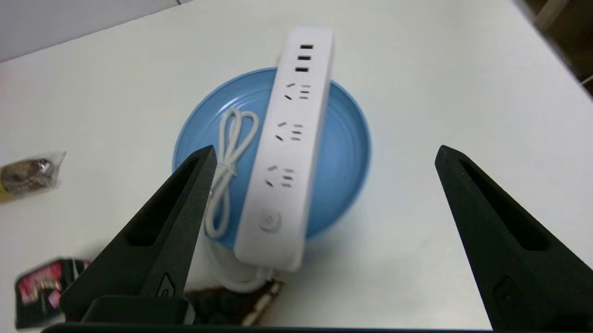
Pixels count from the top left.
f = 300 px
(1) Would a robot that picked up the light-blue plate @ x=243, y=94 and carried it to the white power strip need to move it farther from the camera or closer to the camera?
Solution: Closer.
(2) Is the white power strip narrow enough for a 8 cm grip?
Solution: Yep.
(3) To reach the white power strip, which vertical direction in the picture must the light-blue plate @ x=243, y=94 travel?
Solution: Down.
